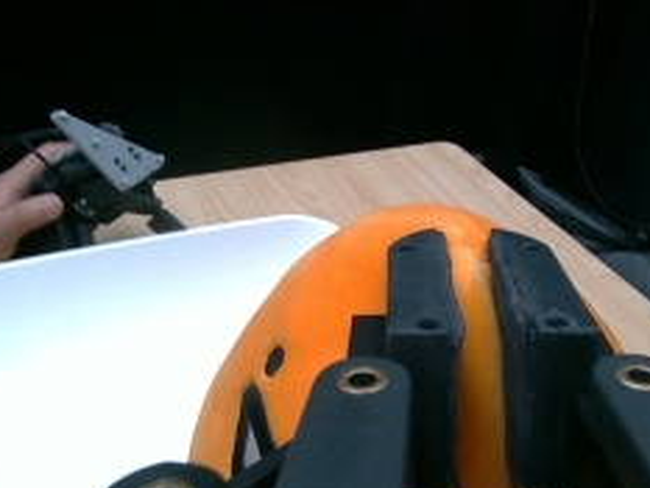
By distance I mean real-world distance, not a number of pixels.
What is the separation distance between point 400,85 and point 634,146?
2.362ft

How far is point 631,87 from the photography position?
1634mm

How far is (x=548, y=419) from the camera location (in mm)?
74

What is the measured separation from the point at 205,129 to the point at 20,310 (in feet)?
4.37

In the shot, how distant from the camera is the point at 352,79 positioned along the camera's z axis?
67.74 inches

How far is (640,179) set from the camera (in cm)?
170.6

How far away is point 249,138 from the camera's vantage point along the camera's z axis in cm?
169.9

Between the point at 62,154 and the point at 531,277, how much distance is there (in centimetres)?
47.4

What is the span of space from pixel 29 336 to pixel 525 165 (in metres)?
1.87

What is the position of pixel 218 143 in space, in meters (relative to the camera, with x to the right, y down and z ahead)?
(-0.276, -0.269, 1.676)

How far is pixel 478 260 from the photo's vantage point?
0.11 metres

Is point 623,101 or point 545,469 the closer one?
point 545,469

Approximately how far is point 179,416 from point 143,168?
19.7 cm

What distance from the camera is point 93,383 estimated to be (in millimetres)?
405

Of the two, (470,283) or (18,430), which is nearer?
(470,283)

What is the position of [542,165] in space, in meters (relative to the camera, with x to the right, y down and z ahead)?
(0.733, -0.263, 1.961)

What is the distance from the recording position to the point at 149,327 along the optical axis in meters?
0.40

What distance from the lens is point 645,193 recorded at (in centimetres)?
170.3

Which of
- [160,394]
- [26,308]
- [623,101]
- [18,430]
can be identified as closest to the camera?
[26,308]

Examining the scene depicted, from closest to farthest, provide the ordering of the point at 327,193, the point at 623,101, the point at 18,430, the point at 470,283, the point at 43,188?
the point at 470,283 < the point at 18,430 < the point at 43,188 < the point at 327,193 < the point at 623,101

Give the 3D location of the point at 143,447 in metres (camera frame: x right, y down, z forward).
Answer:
(-0.117, 0.133, 0.419)

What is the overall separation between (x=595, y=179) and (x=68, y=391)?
5.839ft

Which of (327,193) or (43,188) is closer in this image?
(43,188)
